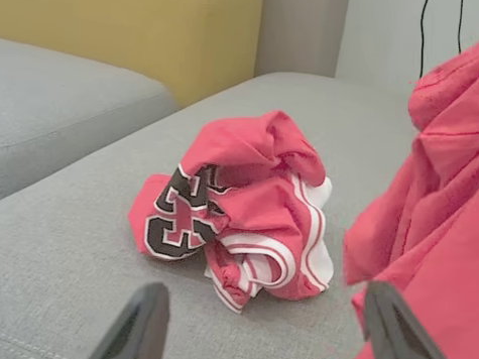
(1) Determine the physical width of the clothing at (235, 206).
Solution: about 18.8 centimetres
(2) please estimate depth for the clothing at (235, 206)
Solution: about 39.6 centimetres
